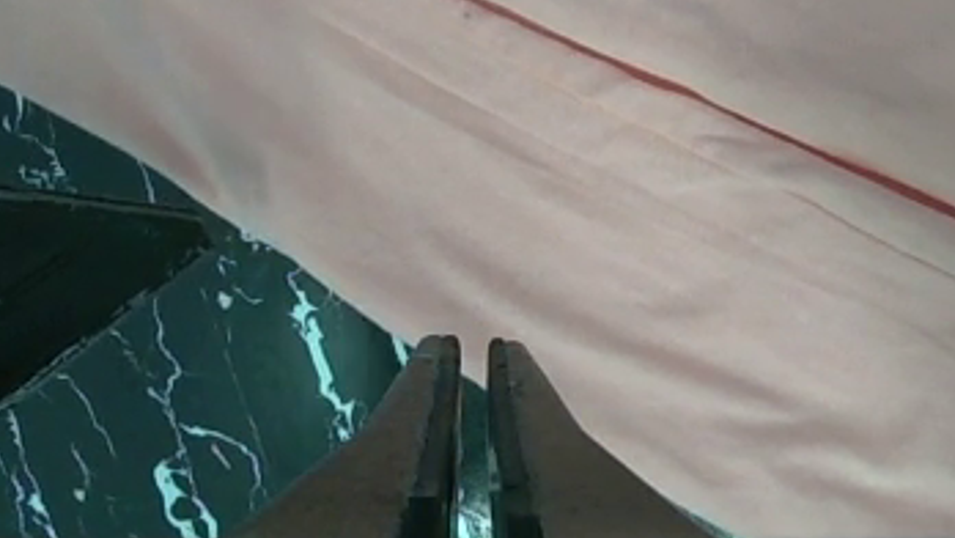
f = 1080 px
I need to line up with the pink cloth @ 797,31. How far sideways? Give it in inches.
right: 3.3 inches

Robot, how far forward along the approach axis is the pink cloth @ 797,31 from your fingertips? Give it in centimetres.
13.5 centimetres

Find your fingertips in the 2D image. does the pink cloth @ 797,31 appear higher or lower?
higher

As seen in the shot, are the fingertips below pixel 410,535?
no

